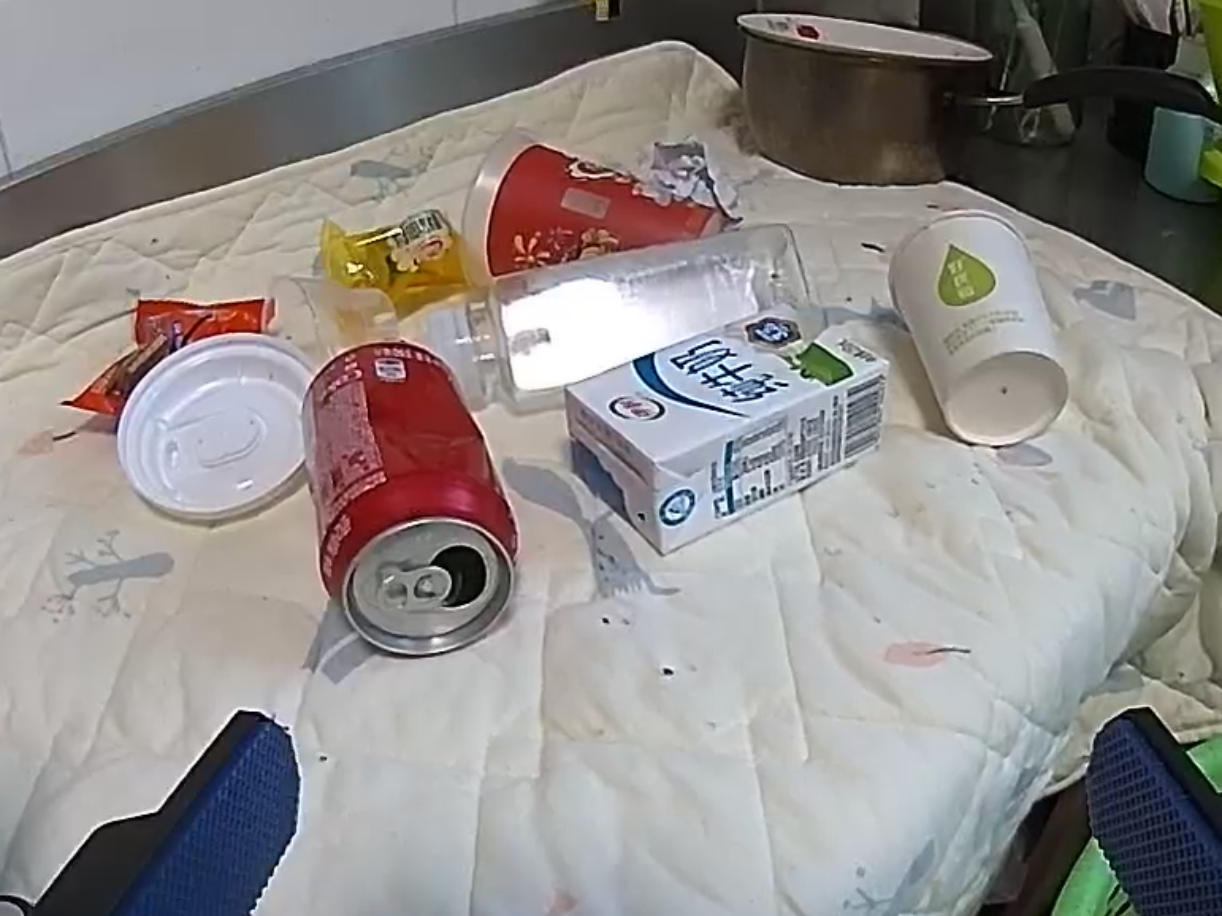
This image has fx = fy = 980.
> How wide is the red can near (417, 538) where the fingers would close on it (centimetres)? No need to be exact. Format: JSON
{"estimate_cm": 6}
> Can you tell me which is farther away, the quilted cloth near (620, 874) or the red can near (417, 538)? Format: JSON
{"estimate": "red can"}
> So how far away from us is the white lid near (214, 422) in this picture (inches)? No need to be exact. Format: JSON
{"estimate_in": 16}
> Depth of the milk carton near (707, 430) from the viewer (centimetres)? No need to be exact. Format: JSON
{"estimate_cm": 33}
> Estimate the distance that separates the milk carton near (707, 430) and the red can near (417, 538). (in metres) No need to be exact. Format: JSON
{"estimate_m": 0.11}
